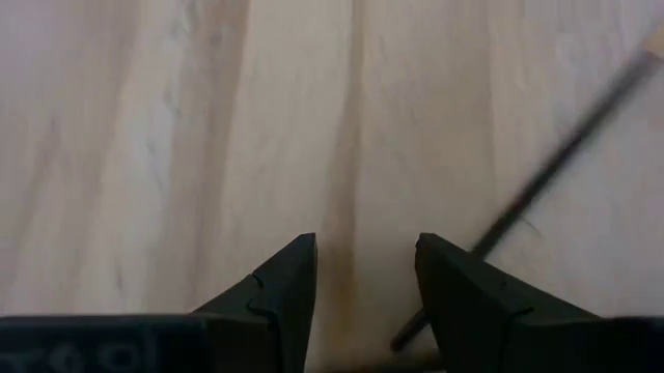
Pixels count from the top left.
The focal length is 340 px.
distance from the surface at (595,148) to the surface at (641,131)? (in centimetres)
1.4cm.

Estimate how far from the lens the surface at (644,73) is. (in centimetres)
9.9cm.

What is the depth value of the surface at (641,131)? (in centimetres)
9.6cm.

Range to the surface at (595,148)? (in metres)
0.095m.

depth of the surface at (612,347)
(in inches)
1.5in.

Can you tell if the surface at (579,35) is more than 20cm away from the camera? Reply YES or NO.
NO.

